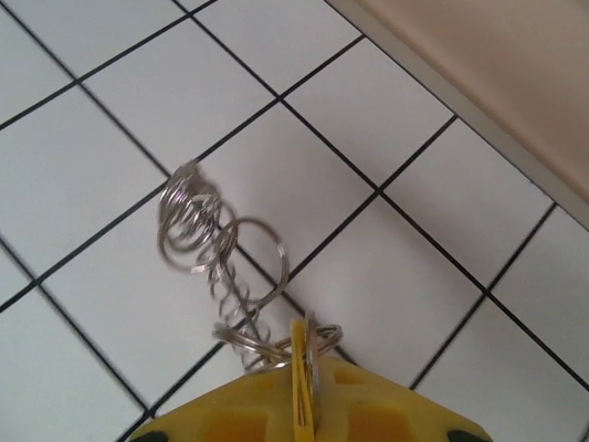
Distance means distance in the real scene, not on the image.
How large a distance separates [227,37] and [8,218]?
199 mm

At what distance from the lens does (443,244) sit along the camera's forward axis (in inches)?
11.83

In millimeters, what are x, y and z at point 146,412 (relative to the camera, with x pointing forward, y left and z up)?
(236, 81, -104)

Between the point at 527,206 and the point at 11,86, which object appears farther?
the point at 527,206

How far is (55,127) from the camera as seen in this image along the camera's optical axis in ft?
0.941

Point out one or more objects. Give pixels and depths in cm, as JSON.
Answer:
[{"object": "back wall", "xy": [516, 98], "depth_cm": 34.0}]

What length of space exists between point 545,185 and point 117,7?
354 mm

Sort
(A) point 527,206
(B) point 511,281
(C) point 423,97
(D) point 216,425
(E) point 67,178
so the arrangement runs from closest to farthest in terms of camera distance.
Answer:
(D) point 216,425
(E) point 67,178
(B) point 511,281
(A) point 527,206
(C) point 423,97

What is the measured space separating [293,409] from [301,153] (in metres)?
0.252

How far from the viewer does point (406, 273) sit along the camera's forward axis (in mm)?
289

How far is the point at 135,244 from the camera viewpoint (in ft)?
0.878

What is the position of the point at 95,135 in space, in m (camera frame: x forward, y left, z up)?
(0.289, 0.132, 0.057)

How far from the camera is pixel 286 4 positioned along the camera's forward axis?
0.357 m

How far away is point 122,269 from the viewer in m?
0.261

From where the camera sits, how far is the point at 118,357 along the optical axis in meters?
0.243

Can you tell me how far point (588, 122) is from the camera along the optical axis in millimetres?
315

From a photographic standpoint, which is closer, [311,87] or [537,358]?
[537,358]

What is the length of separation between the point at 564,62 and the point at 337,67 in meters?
0.160
